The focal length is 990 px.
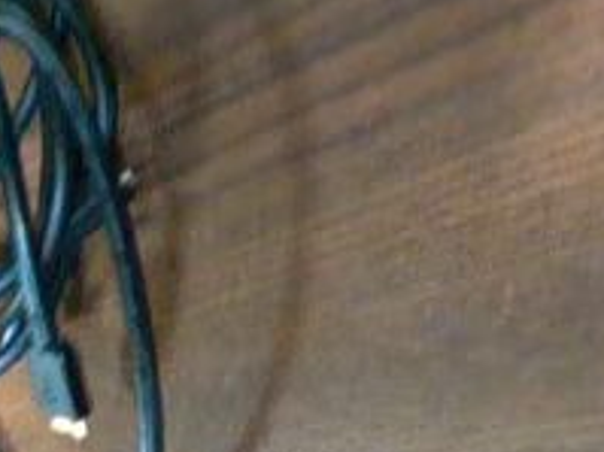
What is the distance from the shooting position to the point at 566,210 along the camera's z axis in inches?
6.90

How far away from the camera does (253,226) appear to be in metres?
0.223

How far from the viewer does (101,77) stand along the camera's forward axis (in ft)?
0.831

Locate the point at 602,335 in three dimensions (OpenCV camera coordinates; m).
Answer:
(0.049, 0.018, 0.170)

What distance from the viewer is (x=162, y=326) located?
0.799ft

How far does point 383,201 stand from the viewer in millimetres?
200

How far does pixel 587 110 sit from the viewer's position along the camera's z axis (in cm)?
17.4

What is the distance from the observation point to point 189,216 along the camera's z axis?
9.35 inches

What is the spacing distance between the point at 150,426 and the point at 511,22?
0.119 meters

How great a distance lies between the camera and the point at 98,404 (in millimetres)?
260

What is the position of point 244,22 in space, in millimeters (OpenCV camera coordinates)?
(-14, -46, 227)

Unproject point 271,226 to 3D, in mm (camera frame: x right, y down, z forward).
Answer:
(-8, 0, 220)

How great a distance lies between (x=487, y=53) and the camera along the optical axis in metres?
0.186
